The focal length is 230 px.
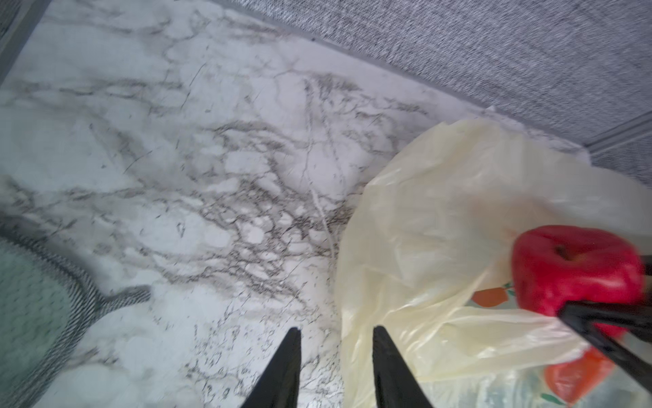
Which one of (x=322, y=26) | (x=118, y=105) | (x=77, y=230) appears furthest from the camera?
(x=322, y=26)

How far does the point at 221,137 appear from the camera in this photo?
30.7cm

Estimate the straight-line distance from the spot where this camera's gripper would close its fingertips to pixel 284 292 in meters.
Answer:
0.206

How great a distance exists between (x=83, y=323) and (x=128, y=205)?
0.112 m

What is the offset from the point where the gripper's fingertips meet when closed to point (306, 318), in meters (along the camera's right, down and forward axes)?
(-0.034, 0.080, 0.192)

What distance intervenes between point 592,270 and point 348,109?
1.106 ft

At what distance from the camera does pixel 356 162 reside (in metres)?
0.364

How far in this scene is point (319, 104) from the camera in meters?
0.368

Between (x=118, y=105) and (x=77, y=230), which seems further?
(x=118, y=105)

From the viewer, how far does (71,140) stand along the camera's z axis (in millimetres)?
253

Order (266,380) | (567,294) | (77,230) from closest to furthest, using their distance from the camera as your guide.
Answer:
(266,380) < (567,294) < (77,230)

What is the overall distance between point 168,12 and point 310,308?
17.10 inches

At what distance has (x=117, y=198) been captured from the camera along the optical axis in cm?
25.4

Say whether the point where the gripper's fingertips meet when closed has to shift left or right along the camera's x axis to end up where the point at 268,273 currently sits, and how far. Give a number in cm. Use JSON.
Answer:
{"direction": "left", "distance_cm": 8.2}

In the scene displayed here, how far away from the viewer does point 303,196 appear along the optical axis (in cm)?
32.3

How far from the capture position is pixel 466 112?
479 mm

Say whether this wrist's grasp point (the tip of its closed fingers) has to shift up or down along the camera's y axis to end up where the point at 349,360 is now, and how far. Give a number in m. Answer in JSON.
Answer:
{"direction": "down", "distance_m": 0.078}

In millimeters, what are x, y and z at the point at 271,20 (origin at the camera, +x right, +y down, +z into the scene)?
(-103, -291, 378)

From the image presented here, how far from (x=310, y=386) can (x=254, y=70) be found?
1.352 ft

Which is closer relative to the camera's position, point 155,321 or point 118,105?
point 155,321

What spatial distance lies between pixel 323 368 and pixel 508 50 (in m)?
0.603

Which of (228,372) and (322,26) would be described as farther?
(322,26)

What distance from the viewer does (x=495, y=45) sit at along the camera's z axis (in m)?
0.429

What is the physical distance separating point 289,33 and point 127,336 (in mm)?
448

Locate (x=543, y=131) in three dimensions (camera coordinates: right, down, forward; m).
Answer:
(0.520, -0.178, 0.564)

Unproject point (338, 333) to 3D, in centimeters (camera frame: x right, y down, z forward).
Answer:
(0.7, 15.3, 29.6)

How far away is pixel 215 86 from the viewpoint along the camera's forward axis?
0.320 metres
